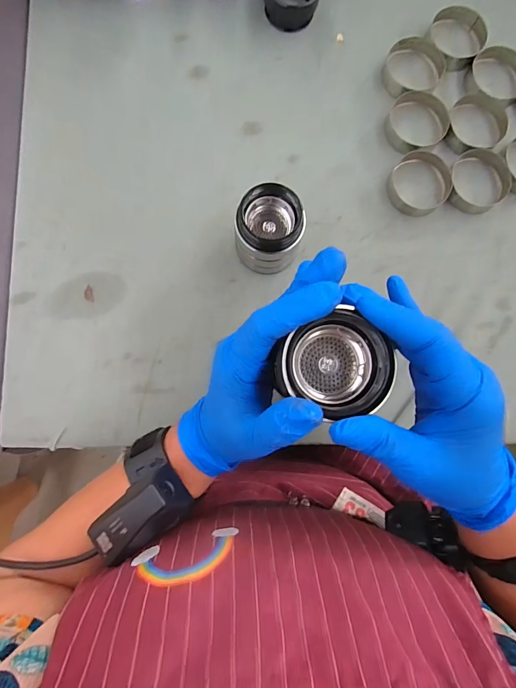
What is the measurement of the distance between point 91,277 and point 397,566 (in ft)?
1.19

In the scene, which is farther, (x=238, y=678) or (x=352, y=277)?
(x=352, y=277)

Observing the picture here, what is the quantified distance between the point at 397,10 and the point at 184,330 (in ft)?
1.51

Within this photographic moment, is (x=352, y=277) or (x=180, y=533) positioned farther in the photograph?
(x=352, y=277)

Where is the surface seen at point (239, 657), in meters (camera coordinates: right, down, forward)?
(-0.009, 0.145, 0.170)

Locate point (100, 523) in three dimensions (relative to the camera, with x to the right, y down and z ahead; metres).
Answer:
(-0.102, 0.116, 0.238)

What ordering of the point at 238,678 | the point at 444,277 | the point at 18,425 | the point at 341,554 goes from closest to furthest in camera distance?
the point at 238,678
the point at 341,554
the point at 18,425
the point at 444,277

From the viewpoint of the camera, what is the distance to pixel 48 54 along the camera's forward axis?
40.2cm

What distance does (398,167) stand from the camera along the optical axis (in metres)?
0.39

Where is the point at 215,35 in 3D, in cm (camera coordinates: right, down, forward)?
(-4.9, -35.1, 41.9)

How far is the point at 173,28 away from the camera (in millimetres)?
414

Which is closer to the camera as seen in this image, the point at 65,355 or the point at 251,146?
the point at 65,355

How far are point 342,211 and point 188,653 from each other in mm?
389

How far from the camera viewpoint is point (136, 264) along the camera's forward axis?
0.38 m

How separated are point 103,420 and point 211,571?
209 mm

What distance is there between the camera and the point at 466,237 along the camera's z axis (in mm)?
412

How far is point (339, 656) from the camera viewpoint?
0.17 meters

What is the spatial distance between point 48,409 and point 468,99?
56.6 cm

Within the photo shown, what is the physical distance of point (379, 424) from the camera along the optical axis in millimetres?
192

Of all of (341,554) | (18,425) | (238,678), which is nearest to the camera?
(238,678)

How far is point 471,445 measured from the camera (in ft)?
0.64

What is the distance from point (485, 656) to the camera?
180mm

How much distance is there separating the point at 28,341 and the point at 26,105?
0.26 metres
